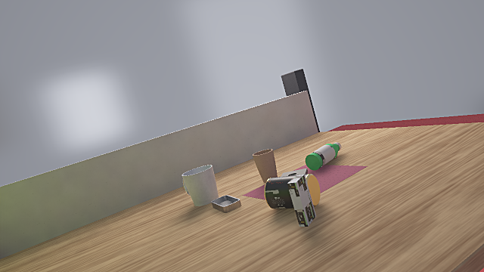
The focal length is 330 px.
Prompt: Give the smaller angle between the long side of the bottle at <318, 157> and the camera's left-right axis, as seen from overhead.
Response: Approximately 46 deg

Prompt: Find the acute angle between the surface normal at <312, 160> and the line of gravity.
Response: Approximately 90 deg

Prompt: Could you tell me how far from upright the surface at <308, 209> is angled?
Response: Approximately 0 deg

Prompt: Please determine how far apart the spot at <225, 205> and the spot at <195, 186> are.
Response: Approximately 0.117m

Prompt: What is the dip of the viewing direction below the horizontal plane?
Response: Approximately 6 deg

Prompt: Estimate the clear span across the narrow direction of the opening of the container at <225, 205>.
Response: Approximately 0.048m

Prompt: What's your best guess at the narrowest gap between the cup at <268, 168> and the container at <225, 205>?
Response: Approximately 0.134m

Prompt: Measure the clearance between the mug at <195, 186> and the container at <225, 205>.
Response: Approximately 0.042m

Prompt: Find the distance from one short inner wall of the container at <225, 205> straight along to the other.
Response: Approximately 0.094m

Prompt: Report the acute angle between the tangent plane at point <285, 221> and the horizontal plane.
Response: Approximately 0 deg

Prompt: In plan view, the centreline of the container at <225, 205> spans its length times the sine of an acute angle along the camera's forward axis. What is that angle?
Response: Approximately 62 deg

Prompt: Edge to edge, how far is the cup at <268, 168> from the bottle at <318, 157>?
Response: Approximately 0.092m

